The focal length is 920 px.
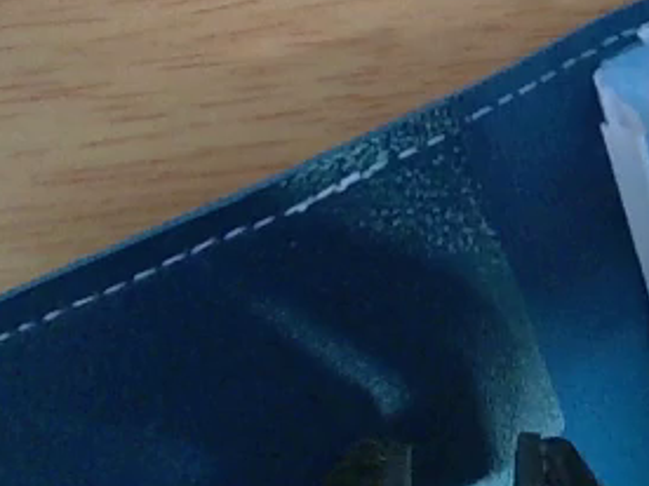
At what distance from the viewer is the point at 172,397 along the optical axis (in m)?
0.103

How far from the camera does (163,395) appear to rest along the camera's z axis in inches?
4.05

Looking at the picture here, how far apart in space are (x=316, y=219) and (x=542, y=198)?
0.025 metres

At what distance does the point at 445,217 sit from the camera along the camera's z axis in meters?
0.100

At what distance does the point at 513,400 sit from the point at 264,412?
0.093 feet

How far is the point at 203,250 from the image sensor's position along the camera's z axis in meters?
0.099

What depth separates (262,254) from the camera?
0.100 m

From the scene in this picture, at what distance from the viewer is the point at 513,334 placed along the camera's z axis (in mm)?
104

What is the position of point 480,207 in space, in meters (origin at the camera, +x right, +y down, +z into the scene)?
(0.017, -0.004, 0.100)

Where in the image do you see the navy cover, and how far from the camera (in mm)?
(182, 402), 103 mm

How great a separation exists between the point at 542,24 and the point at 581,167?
0.017m

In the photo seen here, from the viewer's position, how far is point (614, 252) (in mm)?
102

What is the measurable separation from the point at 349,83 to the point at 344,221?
0.015 meters

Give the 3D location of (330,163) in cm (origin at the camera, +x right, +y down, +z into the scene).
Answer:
(0.1, -0.9, 9.9)

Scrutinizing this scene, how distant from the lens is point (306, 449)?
10.6 cm
